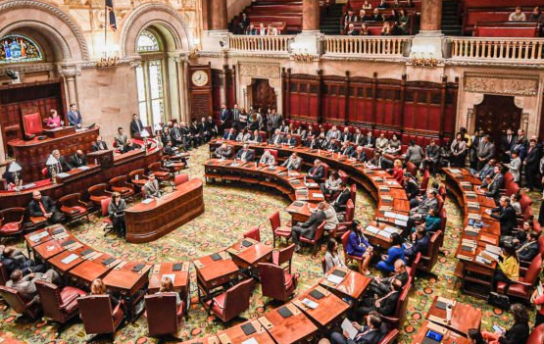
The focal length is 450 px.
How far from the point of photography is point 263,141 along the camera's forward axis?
1705cm

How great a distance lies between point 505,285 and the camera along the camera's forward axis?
7.98 m

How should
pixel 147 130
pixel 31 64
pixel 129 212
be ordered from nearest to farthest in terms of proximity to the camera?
1. pixel 129 212
2. pixel 31 64
3. pixel 147 130

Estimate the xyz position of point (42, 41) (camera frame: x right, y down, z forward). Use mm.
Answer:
(-7826, -4460, 15172)

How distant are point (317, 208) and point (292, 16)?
44.6ft

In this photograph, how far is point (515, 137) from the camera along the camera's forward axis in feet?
47.5

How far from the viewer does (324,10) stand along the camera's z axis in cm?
2190

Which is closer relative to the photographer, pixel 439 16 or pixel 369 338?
pixel 369 338

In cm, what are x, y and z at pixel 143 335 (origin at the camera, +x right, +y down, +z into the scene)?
(-215, 272, 771)

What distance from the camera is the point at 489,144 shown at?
47.4ft

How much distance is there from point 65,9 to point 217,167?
290 inches

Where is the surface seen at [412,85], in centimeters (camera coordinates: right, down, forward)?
(509, -316, 1648)

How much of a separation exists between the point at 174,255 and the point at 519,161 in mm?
10060

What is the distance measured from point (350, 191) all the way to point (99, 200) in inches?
268

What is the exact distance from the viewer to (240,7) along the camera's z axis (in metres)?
22.9

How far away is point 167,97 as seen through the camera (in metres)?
20.6

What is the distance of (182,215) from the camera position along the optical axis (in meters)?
12.0

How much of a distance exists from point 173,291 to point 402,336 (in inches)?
150

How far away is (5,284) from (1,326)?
71 cm

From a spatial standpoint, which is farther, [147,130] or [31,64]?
[147,130]

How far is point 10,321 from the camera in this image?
8.20 meters

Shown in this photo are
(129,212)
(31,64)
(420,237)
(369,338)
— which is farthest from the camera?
(31,64)

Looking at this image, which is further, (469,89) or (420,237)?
(469,89)
